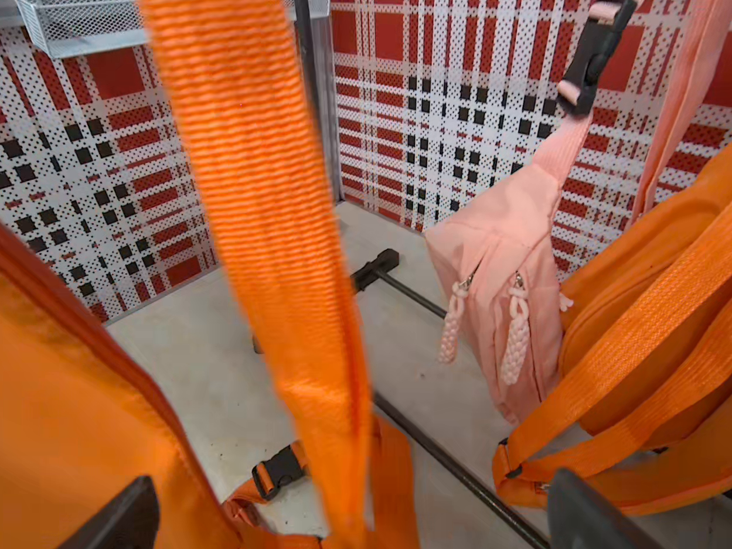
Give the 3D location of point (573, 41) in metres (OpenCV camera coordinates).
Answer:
(0.272, -0.286, 0.539)

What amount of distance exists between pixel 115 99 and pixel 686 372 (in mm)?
754

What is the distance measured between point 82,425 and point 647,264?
348 mm

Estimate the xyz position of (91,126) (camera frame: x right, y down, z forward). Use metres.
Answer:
(-0.424, -0.212, 0.583)

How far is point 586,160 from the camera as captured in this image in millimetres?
598

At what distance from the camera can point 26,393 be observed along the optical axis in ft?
0.40

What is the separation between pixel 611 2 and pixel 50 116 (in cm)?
67.4

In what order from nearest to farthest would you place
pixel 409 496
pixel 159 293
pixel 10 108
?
pixel 409 496 → pixel 10 108 → pixel 159 293

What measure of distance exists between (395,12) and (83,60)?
19.57 inches

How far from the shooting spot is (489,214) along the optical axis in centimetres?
33.9

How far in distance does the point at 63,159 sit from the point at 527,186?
0.65m

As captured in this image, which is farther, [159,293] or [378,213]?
[378,213]

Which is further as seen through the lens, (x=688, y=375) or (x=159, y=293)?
(x=159, y=293)

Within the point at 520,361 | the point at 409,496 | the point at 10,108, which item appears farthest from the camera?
the point at 10,108

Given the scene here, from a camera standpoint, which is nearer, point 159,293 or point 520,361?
point 520,361

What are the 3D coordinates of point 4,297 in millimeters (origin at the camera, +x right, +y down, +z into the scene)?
(-100, 6, 103)

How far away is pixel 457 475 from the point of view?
0.45m

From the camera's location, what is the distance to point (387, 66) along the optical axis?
2.455 ft

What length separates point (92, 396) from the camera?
0.417 feet

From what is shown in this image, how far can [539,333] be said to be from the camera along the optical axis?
33.1 centimetres

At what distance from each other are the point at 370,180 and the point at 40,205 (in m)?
0.62

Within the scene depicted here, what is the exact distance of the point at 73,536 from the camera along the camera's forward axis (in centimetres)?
7.3

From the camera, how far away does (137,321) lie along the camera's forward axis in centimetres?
64.8
